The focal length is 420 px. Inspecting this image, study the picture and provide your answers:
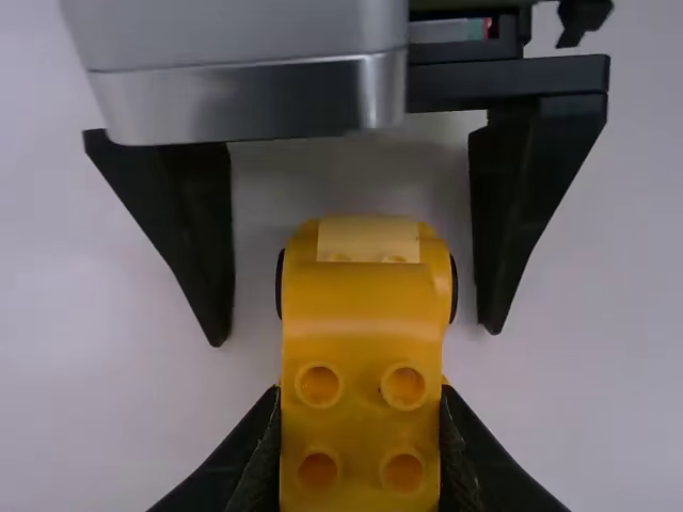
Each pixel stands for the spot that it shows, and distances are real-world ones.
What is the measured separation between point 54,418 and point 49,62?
0.540 feet

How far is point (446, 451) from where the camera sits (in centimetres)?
7.5

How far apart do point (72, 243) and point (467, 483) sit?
0.583 feet

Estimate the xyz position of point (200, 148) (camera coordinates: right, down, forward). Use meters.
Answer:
(-0.050, -0.037, 0.138)

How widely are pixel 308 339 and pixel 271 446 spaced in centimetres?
2.1

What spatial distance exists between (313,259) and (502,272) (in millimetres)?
65

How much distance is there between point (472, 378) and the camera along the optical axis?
0.157m

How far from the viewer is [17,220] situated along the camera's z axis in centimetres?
17.5

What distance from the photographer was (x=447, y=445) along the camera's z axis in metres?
0.074

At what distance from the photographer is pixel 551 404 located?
0.154 metres

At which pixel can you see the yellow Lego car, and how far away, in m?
(361, 353), 0.083 m

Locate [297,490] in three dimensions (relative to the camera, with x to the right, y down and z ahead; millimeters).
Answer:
(-10, 45, 80)

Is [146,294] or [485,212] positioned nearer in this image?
[485,212]

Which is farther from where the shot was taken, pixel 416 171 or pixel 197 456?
pixel 416 171

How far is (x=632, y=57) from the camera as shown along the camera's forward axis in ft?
0.653

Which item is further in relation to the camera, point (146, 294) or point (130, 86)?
point (146, 294)

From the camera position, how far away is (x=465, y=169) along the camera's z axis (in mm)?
182

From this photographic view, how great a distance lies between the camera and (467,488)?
0.064 meters
